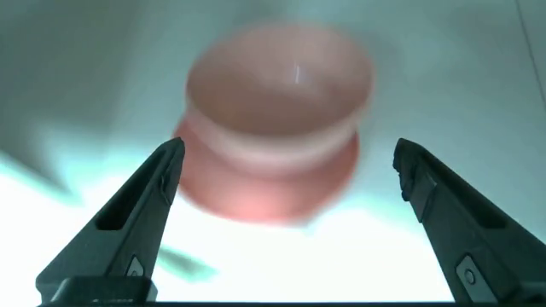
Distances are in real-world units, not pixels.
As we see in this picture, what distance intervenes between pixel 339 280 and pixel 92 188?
0.213 metres

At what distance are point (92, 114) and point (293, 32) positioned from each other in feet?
0.712

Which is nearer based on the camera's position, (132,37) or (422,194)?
(422,194)

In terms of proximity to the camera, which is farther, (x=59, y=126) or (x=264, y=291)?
(x=59, y=126)

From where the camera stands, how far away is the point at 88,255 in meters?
0.066

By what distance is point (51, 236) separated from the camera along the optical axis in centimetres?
22.4

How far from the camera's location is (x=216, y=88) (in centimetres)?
23.6

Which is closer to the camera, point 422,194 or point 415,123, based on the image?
point 422,194

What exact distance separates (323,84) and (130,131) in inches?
7.33

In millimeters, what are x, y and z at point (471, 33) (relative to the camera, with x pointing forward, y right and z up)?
(281, 201, 124)

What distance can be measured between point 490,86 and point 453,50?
53mm

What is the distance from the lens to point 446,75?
255 mm

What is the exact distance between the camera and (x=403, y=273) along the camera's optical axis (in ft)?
0.579

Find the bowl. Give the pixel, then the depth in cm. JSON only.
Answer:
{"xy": [281, 94], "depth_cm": 25.5}

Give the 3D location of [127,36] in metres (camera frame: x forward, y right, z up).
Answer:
(0.342, -0.181, 0.149)

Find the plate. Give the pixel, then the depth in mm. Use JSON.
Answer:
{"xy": [256, 192], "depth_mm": 210}

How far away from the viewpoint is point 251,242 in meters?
0.199

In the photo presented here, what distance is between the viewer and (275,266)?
0.621 ft

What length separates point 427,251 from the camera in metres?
0.181
